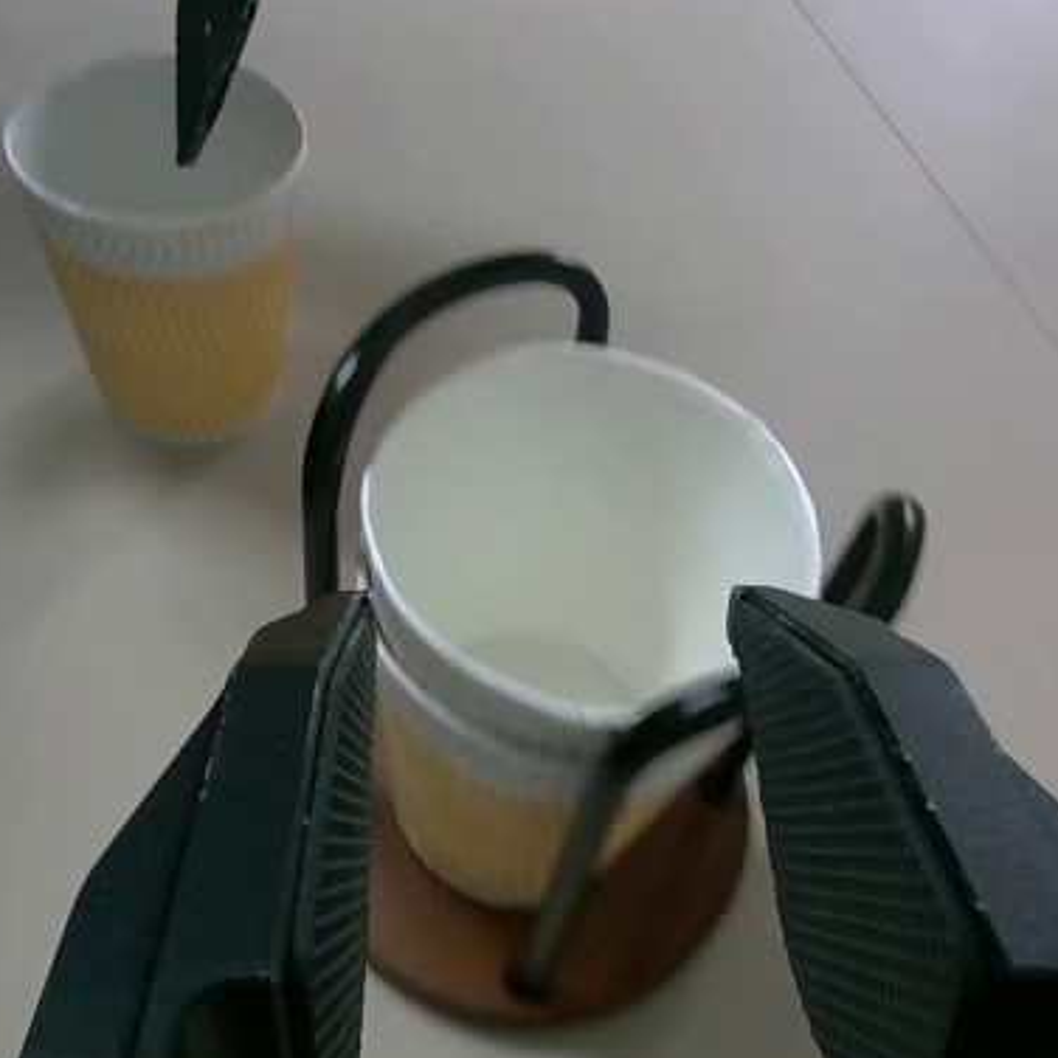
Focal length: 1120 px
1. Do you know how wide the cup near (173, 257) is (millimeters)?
61 mm.
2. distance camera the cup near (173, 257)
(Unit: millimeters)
256 mm.
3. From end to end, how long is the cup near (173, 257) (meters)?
0.099 m.
